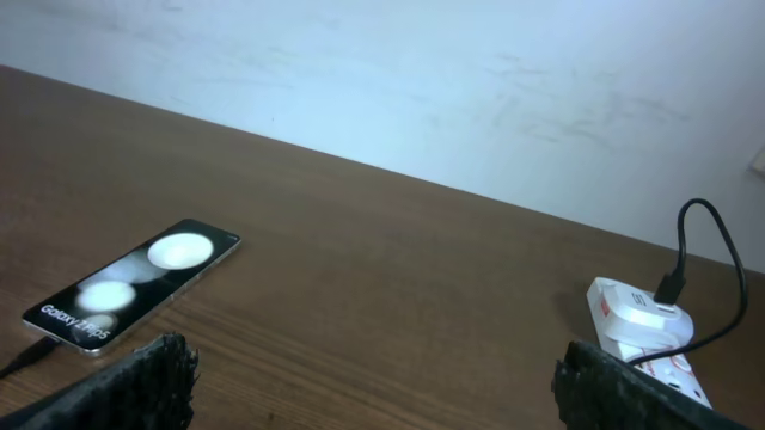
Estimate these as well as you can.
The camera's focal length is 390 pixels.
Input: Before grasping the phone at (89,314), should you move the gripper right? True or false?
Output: False.
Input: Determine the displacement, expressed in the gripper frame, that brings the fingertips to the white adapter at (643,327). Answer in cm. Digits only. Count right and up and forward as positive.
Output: [22.1, -15.1, 18.4]
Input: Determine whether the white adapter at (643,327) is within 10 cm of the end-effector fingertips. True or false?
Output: False.
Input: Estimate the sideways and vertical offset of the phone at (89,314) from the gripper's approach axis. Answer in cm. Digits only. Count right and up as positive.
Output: [-21.6, -11.5]
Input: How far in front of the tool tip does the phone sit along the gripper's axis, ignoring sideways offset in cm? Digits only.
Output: 15.4
